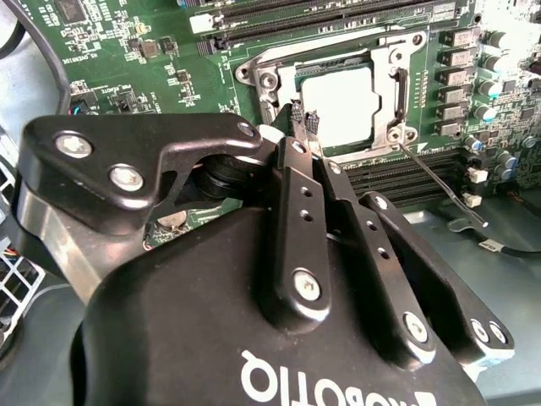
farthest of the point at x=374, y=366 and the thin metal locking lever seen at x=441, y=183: the thin metal locking lever seen at x=441, y=183
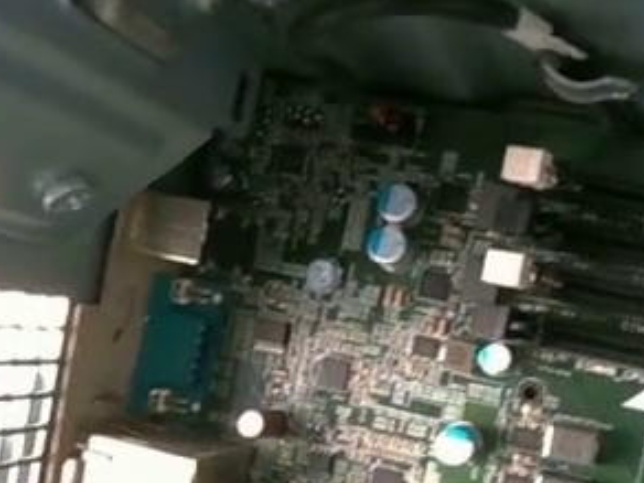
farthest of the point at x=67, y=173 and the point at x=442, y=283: the point at x=442, y=283
